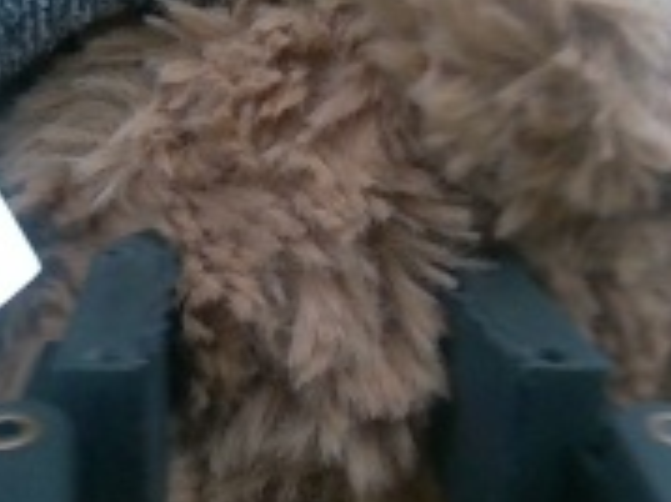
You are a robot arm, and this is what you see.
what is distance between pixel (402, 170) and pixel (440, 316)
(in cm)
Approx. 1.7 centimetres.

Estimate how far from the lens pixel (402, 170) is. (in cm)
Approx. 9.5 centimetres.

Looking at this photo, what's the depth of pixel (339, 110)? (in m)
Approx. 0.095 metres.

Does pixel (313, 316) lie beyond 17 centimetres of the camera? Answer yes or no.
No.

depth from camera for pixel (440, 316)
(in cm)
Approx. 9.1 centimetres.

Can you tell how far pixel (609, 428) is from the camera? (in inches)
Approx. 2.9 inches.

